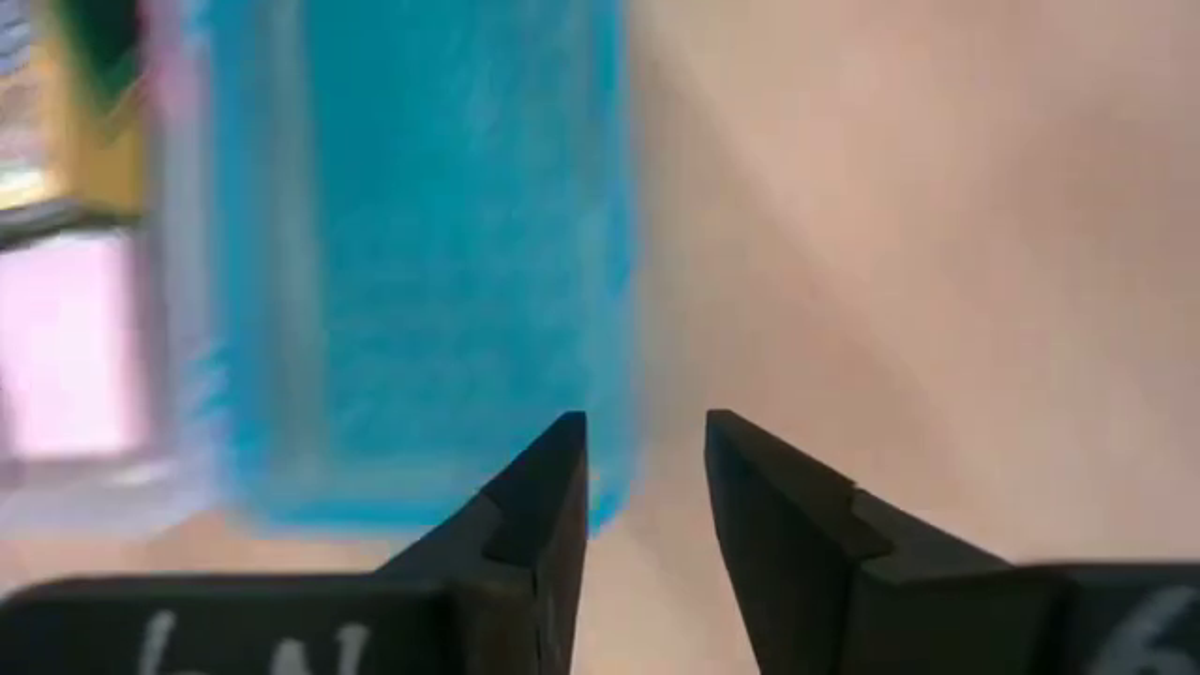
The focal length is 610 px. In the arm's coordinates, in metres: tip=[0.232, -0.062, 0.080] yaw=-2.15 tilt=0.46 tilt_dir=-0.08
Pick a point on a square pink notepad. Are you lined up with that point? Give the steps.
Square pink notepad: at (72, 402)
Going straight down, the gripper lands at: (693, 408)
Gap right in the image ≈ -0.219 m
Gap up in the image ≈ 0.000 m
Image right, in the arm's axes = (cos(yaw), sin(yaw)) = (cos(-2.15), sin(-2.15)) = (-0.547, -0.837)
Image up, in the arm's axes = (-sin(yaw), cos(yaw)) = (0.837, -0.547)
Move = gap right × image right + gap up × image up = -0.219 × (-0.547, -0.837) + 0.000 × (0.837, -0.547) = (0.120, 0.183) m
Target = tip + move = (0.232, -0.062) + (0.120, 0.183) = (0.352, 0.121) m
Distance to move = √(0.120² + 0.183²) = 0.219 m
Lined up (within 0.02 m)? 0.219 ≥ 0.02, so no
